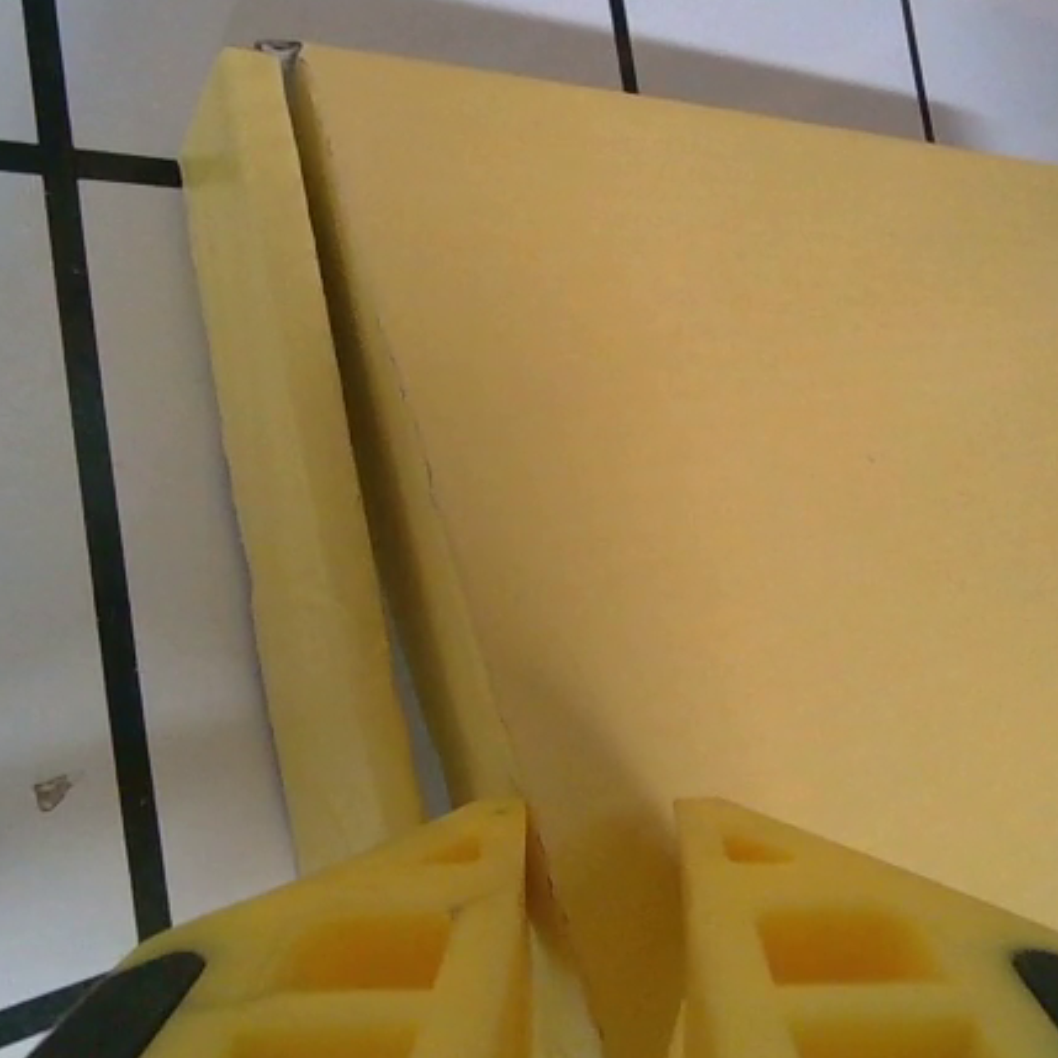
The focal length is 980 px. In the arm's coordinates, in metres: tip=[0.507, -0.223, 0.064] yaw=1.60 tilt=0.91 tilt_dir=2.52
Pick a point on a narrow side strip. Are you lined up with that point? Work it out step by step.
Narrow side strip: pixel (279, 487)
Where the gripper would land, going straight down: (597, 846)
Offset right in the picture ≈ -0.023 m
Offset up in the picture ≈ 0.038 m
Picture right, in the arm's axes = (cos(yaw), sin(yaw)) = (cos(1.60), sin(1.60)) = (-0.029, 1.000)
Picture up, in the arm's axes = (-sin(yaw), cos(yaw)) = (-1.000, -0.029)
Move = offset right · picture right + offset up · picture up = -0.023 · (-0.029, 1.000) + 0.038 · (-1.000, -0.029) = (-0.037, -0.024) m
Goal = tip + move = (0.507, -0.223) + (-0.037, -0.024) = (0.470, -0.247) m
Distance to move = √((-0.037)² + (-0.024)²) = 0.044 m
Lined up (within 0.02 m)? 0.044 ≥ 0.02, so no
